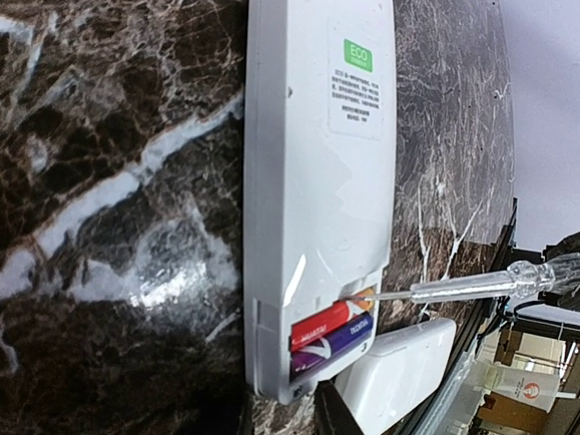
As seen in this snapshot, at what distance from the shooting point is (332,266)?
0.299ft

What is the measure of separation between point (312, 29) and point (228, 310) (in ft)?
0.24

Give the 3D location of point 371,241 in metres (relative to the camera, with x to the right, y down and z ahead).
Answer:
(0.025, 0.007, 0.104)

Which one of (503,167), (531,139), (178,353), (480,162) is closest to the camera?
(178,353)

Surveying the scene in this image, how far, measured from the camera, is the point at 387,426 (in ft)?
0.48

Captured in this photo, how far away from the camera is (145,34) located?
0.200 feet

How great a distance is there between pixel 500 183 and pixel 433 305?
27.3 centimetres

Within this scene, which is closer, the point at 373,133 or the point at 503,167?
the point at 373,133

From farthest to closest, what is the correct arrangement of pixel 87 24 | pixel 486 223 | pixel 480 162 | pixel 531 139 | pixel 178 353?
pixel 531 139, pixel 486 223, pixel 480 162, pixel 178 353, pixel 87 24

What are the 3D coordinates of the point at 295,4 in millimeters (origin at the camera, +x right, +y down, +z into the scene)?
(2, -50, 71)

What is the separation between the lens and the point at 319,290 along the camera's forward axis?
89 millimetres

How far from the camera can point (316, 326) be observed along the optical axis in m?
0.09

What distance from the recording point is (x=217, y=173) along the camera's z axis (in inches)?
3.15

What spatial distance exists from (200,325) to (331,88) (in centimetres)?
6.7

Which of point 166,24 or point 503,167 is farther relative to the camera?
point 503,167

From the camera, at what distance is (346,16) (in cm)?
8.3

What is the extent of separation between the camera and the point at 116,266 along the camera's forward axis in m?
0.06

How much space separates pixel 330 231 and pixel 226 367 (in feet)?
0.15

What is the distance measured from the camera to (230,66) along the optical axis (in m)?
0.08

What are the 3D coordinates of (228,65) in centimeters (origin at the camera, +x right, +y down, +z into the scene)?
(-1.5, -3.7, 7.8)

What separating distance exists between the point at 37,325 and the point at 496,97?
1.500ft

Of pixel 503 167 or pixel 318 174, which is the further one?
pixel 503 167
